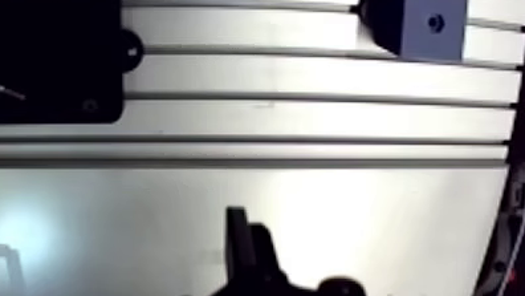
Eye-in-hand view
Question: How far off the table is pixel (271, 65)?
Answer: Measured up from the table, pixel (271, 65) is at 0.0 inches.

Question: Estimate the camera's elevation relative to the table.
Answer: The lens's height over the table is 21.0 inches.

